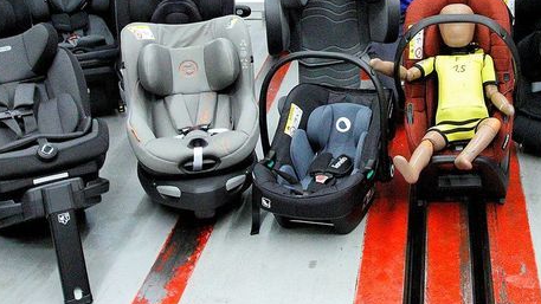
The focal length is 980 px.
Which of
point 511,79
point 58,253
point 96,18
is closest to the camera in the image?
point 58,253

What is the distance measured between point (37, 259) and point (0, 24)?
1.36 meters

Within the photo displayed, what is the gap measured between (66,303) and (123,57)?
1.41 meters

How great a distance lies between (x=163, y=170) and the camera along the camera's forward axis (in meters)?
4.40

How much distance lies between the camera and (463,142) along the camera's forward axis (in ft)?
14.5

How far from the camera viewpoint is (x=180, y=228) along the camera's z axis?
4552mm

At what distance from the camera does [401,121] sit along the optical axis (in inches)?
217

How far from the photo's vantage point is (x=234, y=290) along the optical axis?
3.97 m

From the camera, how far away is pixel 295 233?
174 inches

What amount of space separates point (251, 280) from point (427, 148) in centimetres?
100

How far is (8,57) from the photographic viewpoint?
489 centimetres

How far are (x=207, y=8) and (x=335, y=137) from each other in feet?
4.09

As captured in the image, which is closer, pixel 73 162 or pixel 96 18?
pixel 73 162

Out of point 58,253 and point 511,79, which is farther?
point 511,79

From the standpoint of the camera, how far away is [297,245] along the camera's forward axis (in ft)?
14.1

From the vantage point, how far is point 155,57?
4845 millimetres

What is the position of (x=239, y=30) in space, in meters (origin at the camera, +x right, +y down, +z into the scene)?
(-0.15, -0.62, 4.95)

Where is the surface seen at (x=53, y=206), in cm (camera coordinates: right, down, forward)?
(-88, 22, 405)

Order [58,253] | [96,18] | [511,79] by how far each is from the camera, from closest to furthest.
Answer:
[58,253], [511,79], [96,18]

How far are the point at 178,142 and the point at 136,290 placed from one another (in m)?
0.77

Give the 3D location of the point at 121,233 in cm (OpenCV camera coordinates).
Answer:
(-68, 37, 454)

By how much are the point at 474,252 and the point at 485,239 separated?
105 millimetres
